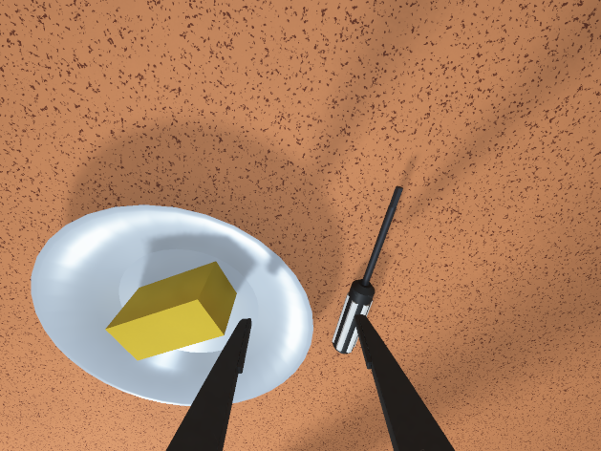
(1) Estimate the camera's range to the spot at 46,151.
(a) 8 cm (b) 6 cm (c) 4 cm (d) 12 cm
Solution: (d) 12 cm
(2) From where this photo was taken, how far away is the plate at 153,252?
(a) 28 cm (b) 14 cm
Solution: (b) 14 cm
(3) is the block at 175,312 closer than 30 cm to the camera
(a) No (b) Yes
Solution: (b) Yes
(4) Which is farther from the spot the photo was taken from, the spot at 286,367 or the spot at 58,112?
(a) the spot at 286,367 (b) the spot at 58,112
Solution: (a) the spot at 286,367
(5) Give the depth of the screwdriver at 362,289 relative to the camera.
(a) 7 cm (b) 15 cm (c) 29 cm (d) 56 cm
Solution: (b) 15 cm
